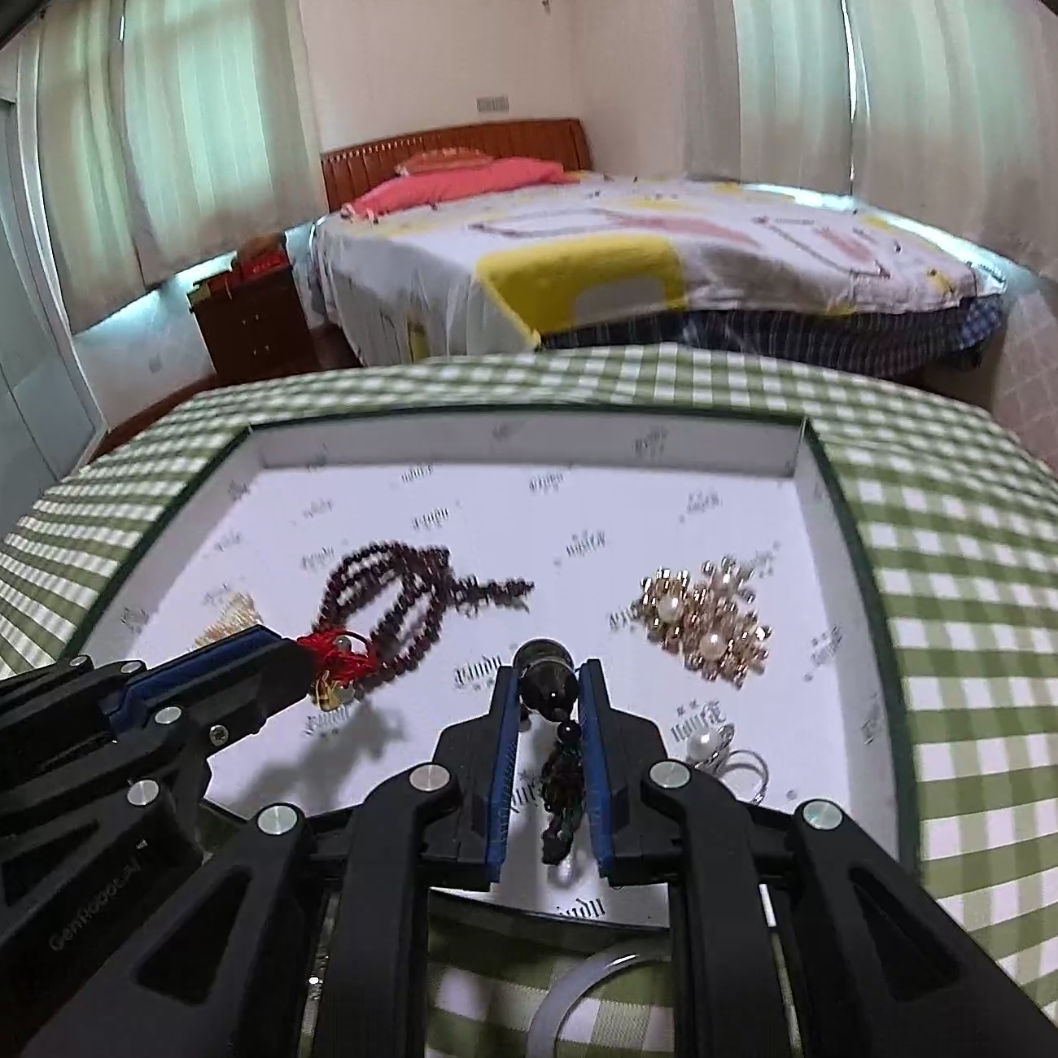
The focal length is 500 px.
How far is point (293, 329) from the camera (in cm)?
172.3
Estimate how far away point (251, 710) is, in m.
0.102
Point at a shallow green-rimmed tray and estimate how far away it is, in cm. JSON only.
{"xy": [588, 543], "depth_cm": 21.1}
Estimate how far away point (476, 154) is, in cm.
156.2
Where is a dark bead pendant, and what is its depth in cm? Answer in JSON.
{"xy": [546, 692], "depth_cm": 12.5}
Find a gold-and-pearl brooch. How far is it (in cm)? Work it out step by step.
Pixel: (707, 620)
Endpoints: (683, 662), (734, 559)
Apparent size = √((734 - 683)² + (662 - 559)²) = 115 px
Real size ≈ 4.0 cm
Distance = focal length × real size / apparent size = 500 × 4.0 / 115 = 17.4 cm
